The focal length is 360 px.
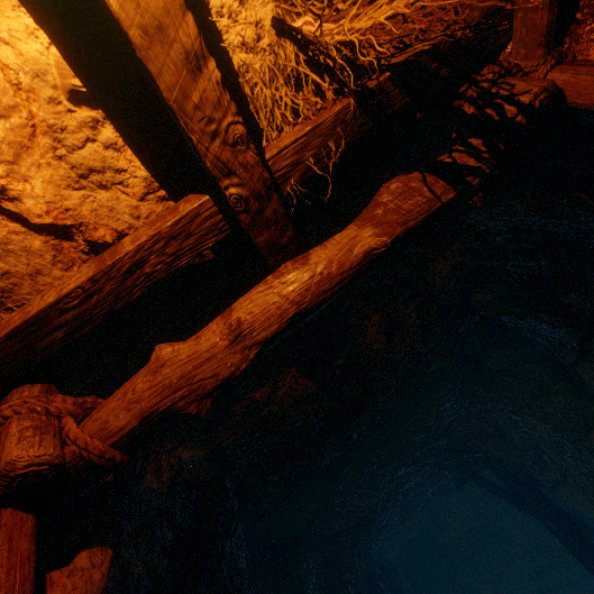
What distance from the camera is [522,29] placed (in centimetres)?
229

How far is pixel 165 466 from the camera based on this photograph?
3524mm

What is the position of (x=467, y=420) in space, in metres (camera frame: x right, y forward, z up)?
(3.74, 7.76, -2.71)

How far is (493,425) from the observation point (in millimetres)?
7642

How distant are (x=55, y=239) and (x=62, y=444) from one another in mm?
1130

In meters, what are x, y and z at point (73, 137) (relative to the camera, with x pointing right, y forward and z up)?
(-1.19, 1.95, 0.84)

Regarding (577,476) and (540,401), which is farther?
(577,476)

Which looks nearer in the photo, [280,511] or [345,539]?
[280,511]

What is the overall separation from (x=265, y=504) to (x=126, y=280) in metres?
4.53

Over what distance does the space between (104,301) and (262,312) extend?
35.6 inches

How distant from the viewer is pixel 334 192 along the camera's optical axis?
9.30 feet

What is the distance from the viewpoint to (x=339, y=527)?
734 cm

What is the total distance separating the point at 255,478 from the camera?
485cm

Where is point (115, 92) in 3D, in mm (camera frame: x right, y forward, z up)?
(-949, 1913, 1065)

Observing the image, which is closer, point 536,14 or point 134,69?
point 134,69

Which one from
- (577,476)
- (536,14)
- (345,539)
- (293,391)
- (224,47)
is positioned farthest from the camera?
(345,539)

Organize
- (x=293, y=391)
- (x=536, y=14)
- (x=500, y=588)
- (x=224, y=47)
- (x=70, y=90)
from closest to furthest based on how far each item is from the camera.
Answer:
(x=70, y=90) < (x=224, y=47) < (x=536, y=14) < (x=293, y=391) < (x=500, y=588)

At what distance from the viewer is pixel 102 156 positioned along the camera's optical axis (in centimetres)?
205

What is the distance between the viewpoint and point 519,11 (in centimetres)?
225

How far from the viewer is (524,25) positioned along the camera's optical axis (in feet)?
7.43

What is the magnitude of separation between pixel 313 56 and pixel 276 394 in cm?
311

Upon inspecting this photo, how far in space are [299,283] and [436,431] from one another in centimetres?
660

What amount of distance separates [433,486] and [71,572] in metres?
9.75
